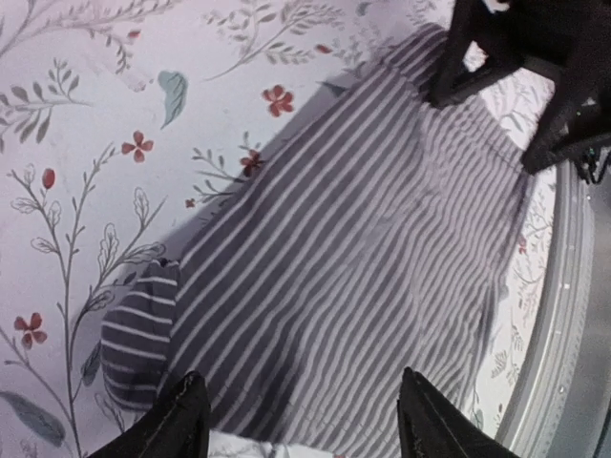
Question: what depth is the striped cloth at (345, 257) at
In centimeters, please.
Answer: Maybe 14.3 centimeters.

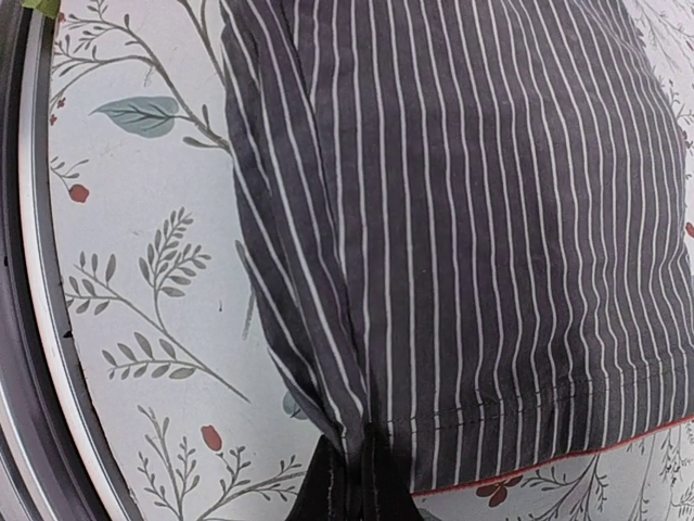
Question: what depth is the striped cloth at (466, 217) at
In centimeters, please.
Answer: Maybe 10.2 centimeters.

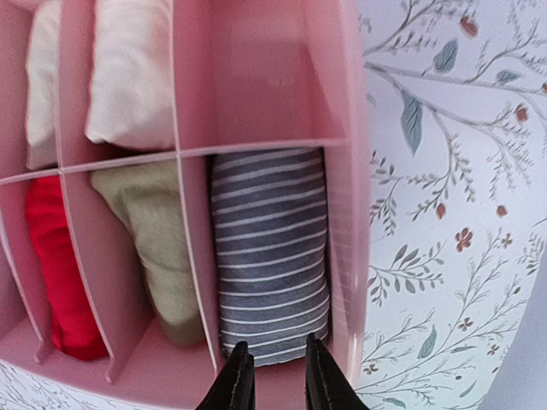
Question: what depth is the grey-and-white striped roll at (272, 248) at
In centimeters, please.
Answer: Maybe 12.0 centimeters.

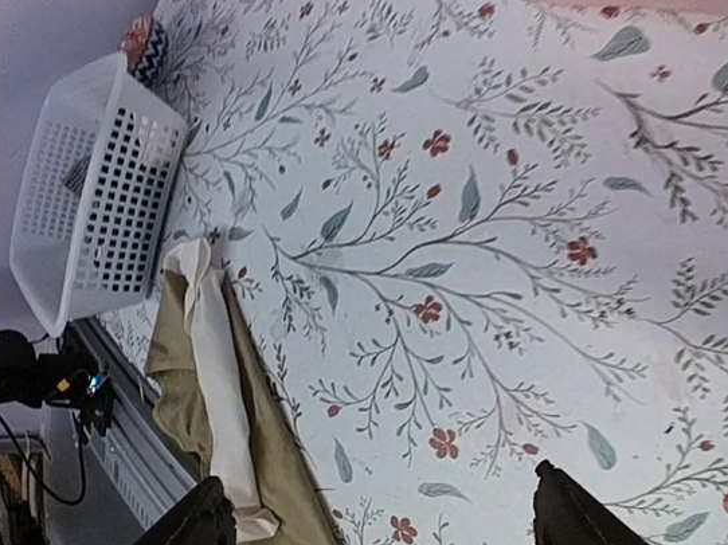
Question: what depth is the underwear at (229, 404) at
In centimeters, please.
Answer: Maybe 31.5 centimeters.

